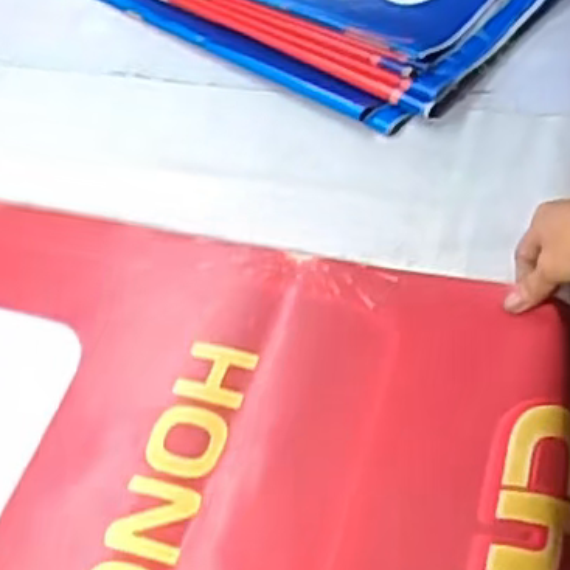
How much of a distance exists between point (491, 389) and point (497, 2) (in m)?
0.433

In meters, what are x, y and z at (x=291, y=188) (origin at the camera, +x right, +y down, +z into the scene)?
(0.006, -0.081, 0.825)

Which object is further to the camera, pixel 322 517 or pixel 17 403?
pixel 17 403

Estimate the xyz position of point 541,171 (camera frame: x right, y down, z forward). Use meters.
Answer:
(0.218, -0.097, 0.825)

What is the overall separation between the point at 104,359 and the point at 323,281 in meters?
0.165

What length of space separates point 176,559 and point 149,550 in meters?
0.017

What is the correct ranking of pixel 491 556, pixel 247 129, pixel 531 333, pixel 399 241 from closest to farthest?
pixel 491 556 < pixel 531 333 < pixel 399 241 < pixel 247 129

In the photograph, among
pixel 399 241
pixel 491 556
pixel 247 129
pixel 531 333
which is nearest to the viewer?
pixel 491 556

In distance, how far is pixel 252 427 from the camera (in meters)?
0.658

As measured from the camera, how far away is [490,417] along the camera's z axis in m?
0.650

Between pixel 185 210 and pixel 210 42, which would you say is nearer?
pixel 185 210

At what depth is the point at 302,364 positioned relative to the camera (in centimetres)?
68.4

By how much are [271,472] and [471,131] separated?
0.355 m

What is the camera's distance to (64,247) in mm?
773

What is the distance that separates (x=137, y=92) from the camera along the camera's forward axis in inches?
36.95

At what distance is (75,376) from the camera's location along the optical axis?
2.252 feet

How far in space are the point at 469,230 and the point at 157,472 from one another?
11.69 inches

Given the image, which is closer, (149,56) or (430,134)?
(430,134)

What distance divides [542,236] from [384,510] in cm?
21.1

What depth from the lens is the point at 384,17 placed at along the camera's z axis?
90.1 cm

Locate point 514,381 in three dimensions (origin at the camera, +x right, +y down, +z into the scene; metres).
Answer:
(0.155, 0.064, 0.662)

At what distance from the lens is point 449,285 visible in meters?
0.720

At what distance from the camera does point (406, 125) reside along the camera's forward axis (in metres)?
0.839
